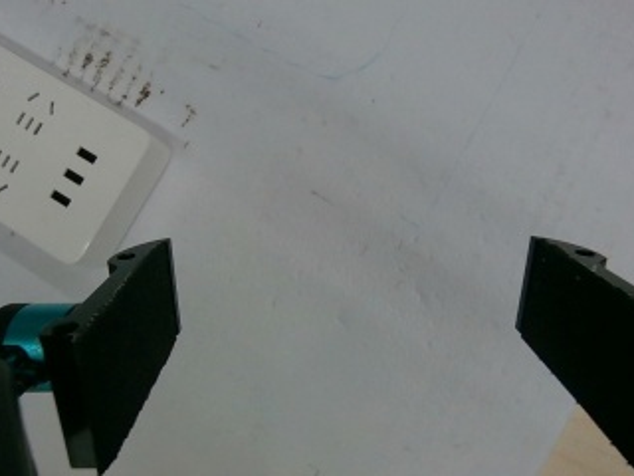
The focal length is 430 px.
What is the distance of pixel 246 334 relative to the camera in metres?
0.250

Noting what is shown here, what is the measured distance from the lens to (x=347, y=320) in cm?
24.8

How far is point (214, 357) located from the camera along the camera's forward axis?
250 mm

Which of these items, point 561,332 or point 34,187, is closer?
point 561,332

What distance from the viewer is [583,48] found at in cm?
25.5

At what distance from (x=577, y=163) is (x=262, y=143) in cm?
18.2

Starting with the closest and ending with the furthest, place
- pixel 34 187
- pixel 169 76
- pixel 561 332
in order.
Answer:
pixel 561 332 < pixel 34 187 < pixel 169 76

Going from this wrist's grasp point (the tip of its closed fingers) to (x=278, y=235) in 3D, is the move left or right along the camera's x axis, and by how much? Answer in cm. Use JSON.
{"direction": "left", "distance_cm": 2.8}

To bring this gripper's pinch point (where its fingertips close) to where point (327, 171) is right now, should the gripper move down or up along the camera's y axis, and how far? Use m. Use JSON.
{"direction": "up", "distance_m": 0.046}

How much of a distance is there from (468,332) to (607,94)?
159 millimetres

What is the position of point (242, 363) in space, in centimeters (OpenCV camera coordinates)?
(-4.3, 7.3, 24.9)

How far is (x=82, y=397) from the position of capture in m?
0.063

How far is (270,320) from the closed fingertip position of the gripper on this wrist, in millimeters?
148

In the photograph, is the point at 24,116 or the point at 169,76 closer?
the point at 24,116

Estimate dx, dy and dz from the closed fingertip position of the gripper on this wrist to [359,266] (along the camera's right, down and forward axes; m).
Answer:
(0.019, 0.010, 0.138)

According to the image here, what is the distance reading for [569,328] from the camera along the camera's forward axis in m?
0.087

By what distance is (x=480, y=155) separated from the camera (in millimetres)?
252

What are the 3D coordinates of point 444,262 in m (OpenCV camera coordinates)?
(0.073, 0.014, 0.248)

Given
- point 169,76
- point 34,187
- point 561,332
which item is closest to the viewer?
point 561,332

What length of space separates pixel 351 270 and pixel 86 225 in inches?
5.89

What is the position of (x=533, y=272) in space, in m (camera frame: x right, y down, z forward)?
(0.049, 0.008, 0.099)

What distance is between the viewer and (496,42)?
0.258m

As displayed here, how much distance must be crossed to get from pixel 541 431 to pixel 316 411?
0.124 meters

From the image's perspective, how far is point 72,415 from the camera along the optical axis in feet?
0.209

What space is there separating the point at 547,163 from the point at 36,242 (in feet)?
0.956

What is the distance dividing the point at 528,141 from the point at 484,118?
2.8cm

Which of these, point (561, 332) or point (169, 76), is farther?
point (169, 76)
